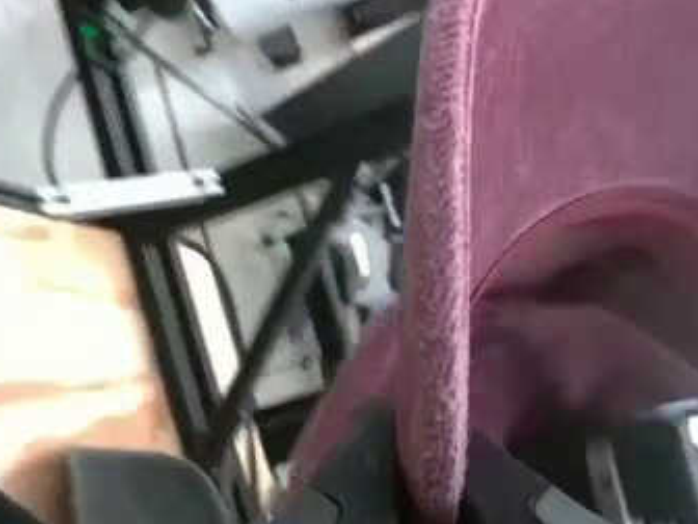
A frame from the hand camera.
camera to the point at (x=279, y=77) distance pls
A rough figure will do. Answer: 519 centimetres
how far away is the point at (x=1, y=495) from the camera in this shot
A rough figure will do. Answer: 30 centimetres
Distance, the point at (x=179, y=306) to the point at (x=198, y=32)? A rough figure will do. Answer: 353 centimetres
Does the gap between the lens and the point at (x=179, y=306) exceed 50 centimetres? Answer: yep
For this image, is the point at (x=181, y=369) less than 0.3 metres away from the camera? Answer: nope
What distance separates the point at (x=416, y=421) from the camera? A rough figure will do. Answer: 8 centimetres
